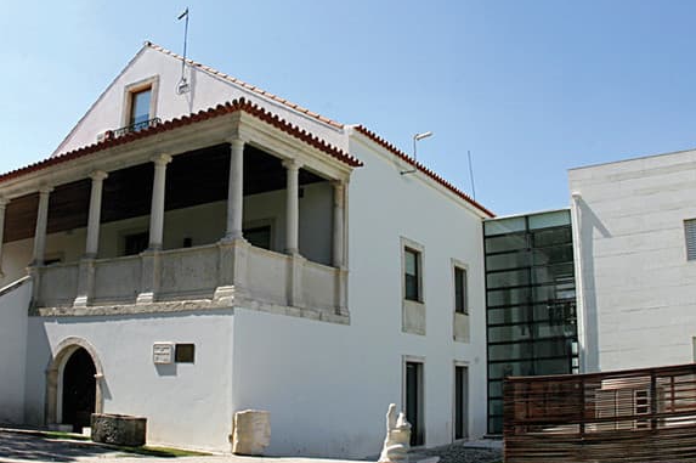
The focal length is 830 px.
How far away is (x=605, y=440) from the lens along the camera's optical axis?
11724 millimetres

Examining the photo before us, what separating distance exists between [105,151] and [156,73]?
16.3 ft

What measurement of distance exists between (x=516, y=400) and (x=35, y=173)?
40.5 feet

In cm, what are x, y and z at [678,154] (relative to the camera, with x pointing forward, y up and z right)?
(2250, 204, 874)

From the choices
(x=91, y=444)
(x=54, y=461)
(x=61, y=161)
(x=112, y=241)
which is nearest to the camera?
(x=54, y=461)

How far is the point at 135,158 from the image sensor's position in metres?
16.8

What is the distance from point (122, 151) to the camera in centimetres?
1703

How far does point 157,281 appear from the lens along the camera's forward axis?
15.8 metres

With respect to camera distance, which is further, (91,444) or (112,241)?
(112,241)

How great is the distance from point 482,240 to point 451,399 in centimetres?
558

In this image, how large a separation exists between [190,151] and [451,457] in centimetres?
842

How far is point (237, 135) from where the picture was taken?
15171mm

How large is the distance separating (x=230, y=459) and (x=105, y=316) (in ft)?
15.6

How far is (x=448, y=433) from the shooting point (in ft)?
72.3

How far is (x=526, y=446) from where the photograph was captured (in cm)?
1201

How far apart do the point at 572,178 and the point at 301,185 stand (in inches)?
359

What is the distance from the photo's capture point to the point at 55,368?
56.6ft

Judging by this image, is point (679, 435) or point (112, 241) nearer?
point (679, 435)

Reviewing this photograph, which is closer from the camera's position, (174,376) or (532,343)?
(174,376)

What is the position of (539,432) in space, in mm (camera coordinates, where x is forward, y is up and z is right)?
(12070, -2854, 2724)

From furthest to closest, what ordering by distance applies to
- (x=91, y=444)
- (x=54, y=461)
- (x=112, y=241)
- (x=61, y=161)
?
(x=112, y=241), (x=61, y=161), (x=91, y=444), (x=54, y=461)

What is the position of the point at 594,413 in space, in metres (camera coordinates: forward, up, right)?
(11.84, -2.54, 3.42)

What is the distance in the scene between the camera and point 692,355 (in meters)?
21.7
